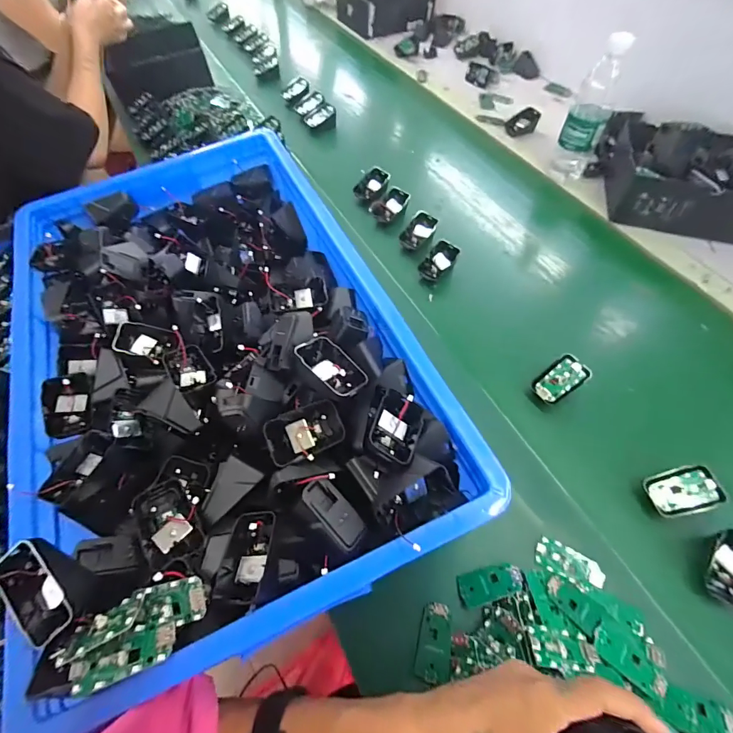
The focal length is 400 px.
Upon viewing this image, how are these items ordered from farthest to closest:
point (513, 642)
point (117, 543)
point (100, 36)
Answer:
point (100, 36) → point (513, 642) → point (117, 543)

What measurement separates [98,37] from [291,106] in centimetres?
40.0

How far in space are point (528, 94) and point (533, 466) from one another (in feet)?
3.319

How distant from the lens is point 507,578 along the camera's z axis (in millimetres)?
421

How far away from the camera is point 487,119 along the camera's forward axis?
2.881 ft

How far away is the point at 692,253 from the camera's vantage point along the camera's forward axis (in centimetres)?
68.3

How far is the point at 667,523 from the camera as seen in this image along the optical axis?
47.8cm

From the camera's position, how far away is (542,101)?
100.1 centimetres

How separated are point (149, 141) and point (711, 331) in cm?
111.6

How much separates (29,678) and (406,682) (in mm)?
307

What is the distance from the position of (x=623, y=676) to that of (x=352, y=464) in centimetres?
31.3

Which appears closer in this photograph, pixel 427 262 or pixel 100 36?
pixel 427 262

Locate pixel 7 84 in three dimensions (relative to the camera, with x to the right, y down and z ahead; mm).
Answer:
(-559, -439, 586)

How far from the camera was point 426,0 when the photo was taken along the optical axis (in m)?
1.116

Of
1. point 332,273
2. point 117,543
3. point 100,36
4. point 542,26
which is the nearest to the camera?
point 117,543

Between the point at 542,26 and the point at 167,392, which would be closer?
the point at 167,392

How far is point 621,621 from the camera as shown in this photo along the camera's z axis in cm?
40.5

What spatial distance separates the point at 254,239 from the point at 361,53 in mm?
1016

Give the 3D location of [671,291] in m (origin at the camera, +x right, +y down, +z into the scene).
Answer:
(0.499, -0.125, 0.653)

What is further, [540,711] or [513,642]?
[513,642]

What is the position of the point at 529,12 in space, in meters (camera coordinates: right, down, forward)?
(0.417, -0.913, 0.985)

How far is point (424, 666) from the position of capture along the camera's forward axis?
0.400 m

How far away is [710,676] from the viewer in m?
0.394
